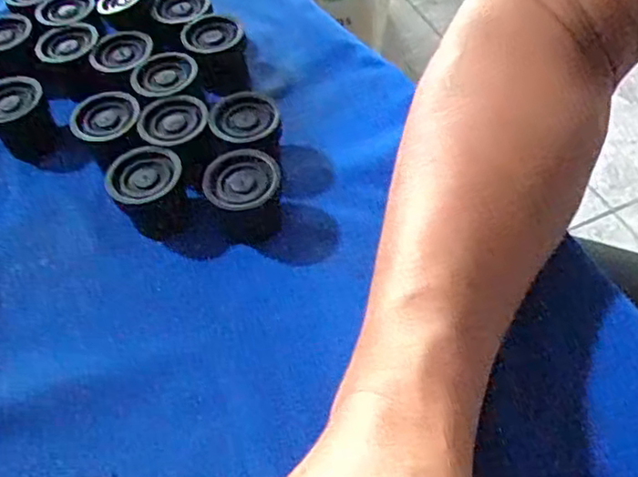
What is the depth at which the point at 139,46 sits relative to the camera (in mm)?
341

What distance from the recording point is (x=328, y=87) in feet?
1.173

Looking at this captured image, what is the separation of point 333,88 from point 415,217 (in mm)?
151

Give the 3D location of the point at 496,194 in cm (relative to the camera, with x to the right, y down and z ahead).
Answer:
(6.7, -1.7, 23.9)

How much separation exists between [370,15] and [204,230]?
1044mm

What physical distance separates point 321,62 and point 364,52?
27 mm

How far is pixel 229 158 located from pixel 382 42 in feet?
3.713

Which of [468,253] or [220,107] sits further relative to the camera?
[220,107]

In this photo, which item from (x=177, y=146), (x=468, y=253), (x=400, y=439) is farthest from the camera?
(x=177, y=146)

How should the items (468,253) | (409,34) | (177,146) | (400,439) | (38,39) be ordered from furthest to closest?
(409,34) → (38,39) → (177,146) → (468,253) → (400,439)

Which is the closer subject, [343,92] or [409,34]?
[343,92]

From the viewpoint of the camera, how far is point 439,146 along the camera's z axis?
0.824ft

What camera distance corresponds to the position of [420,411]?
18.2 cm

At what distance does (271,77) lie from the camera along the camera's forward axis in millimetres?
358

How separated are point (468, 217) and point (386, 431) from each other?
9.0 cm

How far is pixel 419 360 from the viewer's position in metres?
0.190

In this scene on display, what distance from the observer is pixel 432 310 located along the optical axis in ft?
0.666

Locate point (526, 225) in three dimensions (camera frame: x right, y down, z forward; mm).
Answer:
(82, -5, 247)

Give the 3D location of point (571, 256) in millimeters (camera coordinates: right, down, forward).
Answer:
(113, 8, 280)

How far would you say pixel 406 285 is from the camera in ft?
0.694

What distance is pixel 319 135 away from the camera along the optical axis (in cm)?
33.9

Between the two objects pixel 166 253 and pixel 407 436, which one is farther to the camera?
pixel 166 253

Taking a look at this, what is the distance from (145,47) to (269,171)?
113 mm
